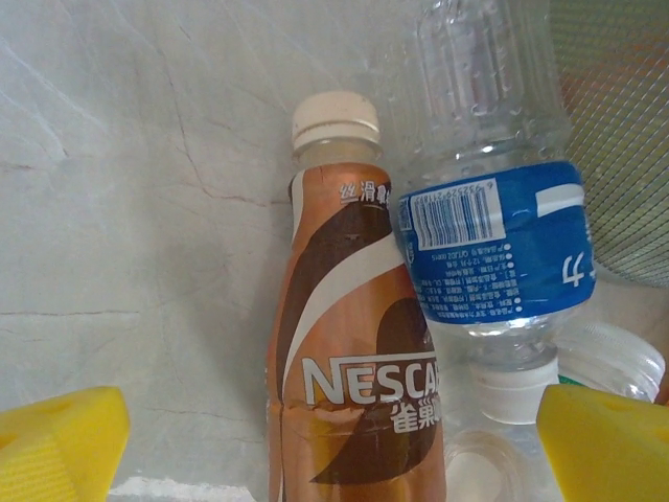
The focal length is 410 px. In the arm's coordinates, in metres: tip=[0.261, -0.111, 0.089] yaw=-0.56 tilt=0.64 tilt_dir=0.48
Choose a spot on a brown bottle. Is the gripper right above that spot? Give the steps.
Brown bottle: pixel (353, 418)
Where the gripper would land: (302, 386)
Error right in the image ≈ 0.011 m
Error up in the image ≈ -0.008 m
Image right, in the arm's axes = (cos(yaw), sin(yaw)) = (cos(-0.56), sin(-0.56)) = (0.847, -0.531)
Image up, in the arm's axes = (-sin(yaw), cos(yaw)) = (0.531, 0.847)
Move = error right × image right + error up × image up = 0.011 × (0.847, -0.531) + (-0.008) × (0.531, 0.847) = (0.005, -0.013) m
New position = tip + move = (0.261, -0.111) + (0.005, -0.013) = (0.266, -0.124) m
Length of the move = √(0.005² + (-0.013)²) = 0.014 m
Lined up (within 0.02 m)? 0.014 < 0.02, so yes
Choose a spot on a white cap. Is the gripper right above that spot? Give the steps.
White cap: pixel (509, 394)
Where the gripper would land: (302, 386)
Error right in the image ≈ 0.079 m
Error up in the image ≈ -0.012 m
Image right, in the arm's axes = (cos(yaw), sin(yaw)) = (cos(-0.56), sin(-0.56)) = (0.847, -0.531)
Image up, in the arm's axes = (-sin(yaw), cos(yaw)) = (0.531, 0.847)
Move = error right × image right + error up × image up = 0.079 × (0.847, -0.531) + (-0.012) × (0.531, 0.847) = (0.061, -0.052) m
New position = tip + move = (0.261, -0.111) + (0.061, -0.052) = (0.322, -0.163) m
Length of the move = √(0.061² + (-0.052)²) = 0.080 m
Lined up (within 0.02 m)? 0.080 ≥ 0.02, so no
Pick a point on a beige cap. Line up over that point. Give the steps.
Beige cap: pixel (340, 114)
Where the gripper would land: (302, 386)
Error right in the image ≈ 0.017 m
Error up in the image ≈ 0.085 m
Image right, in the arm's axes = (cos(yaw), sin(yaw)) = (cos(-0.56), sin(-0.56)) = (0.847, -0.531)
Image up, in the arm's axes = (-sin(yaw), cos(yaw)) = (0.531, 0.847)
Move = error right × image right + error up × image up = 0.017 × (0.847, -0.531) + 0.085 × (0.531, 0.847) = (0.060, 0.063) m
New position = tip + move = (0.261, -0.111) + (0.060, 0.063) = (0.321, -0.048) m
Length of the move = √(0.060² + 0.063²) = 0.087 m
Lined up to begin with (within 0.02 m)? 0.087 ≥ 0.02, so no
